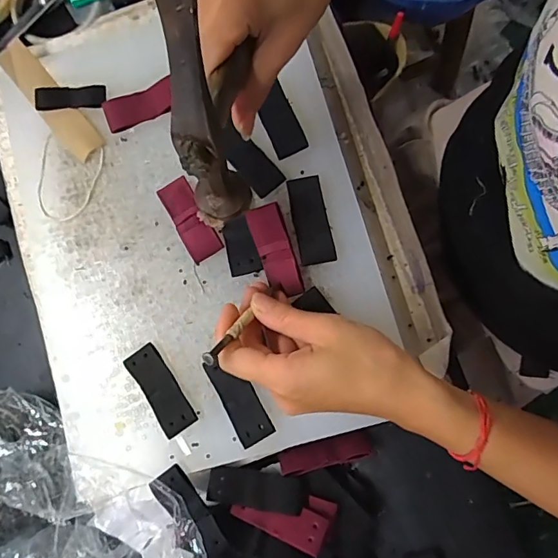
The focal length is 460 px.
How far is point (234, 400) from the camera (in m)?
0.332
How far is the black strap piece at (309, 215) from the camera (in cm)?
34.6
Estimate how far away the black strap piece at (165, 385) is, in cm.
33.8
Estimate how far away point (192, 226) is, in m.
0.352
